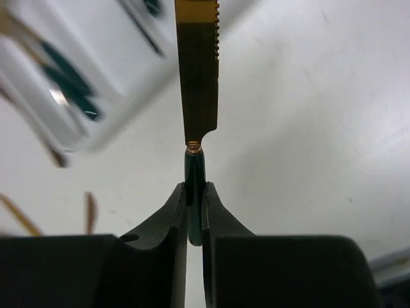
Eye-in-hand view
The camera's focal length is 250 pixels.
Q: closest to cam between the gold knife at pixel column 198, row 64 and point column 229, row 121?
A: The gold knife at pixel column 198, row 64.
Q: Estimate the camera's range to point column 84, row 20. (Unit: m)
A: Roughly 0.25 m.
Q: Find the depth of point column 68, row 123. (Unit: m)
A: Roughly 0.29 m.
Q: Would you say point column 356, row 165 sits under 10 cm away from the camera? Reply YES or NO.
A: NO.
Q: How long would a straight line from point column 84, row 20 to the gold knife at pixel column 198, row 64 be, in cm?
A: Roughly 21 cm.
